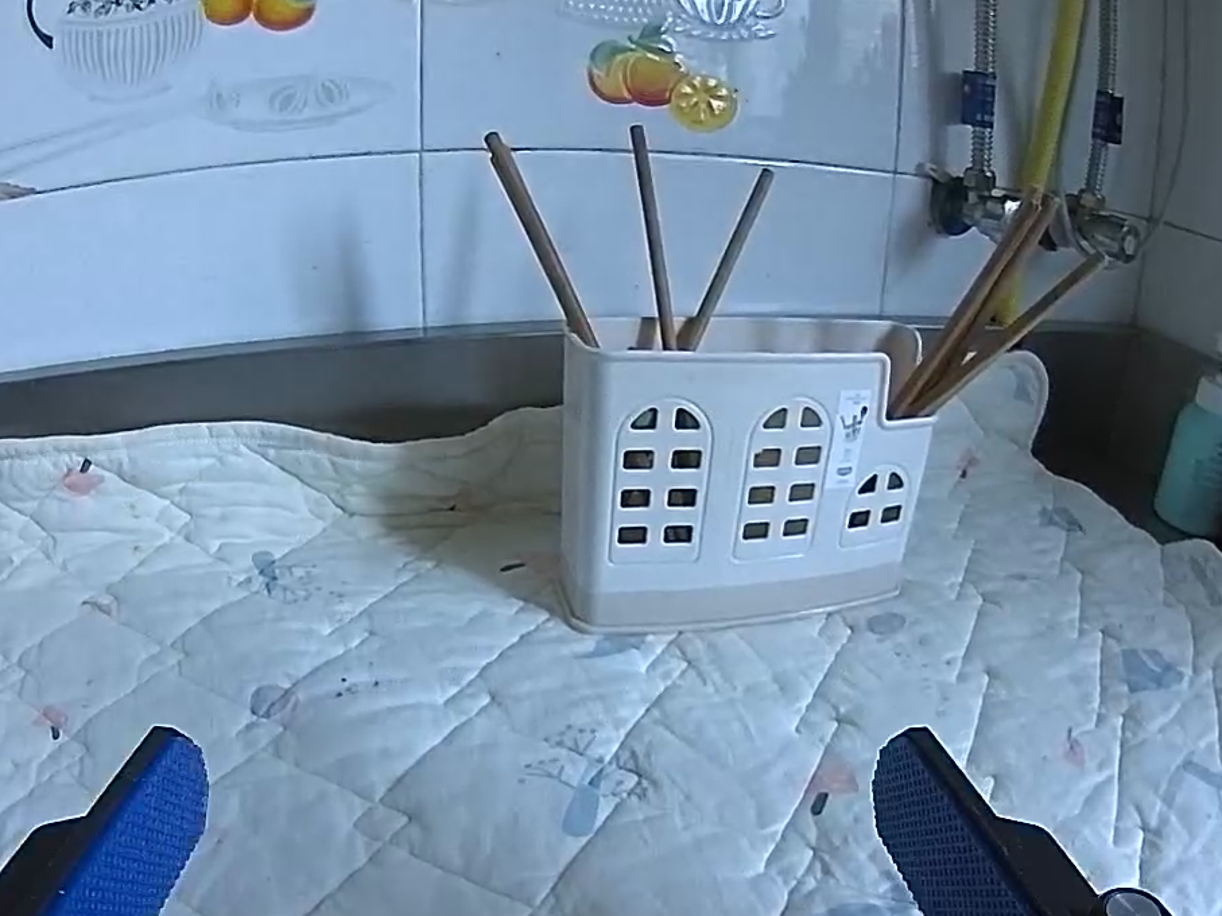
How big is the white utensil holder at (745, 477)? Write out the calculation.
Actual size ≈ 15.5 cm
Edge pixels: (747, 318), (747, 621)
Size in pixels = 621 - 318 = 303 px
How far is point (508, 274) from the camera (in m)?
0.491
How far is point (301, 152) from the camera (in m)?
0.429
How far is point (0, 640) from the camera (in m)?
0.370
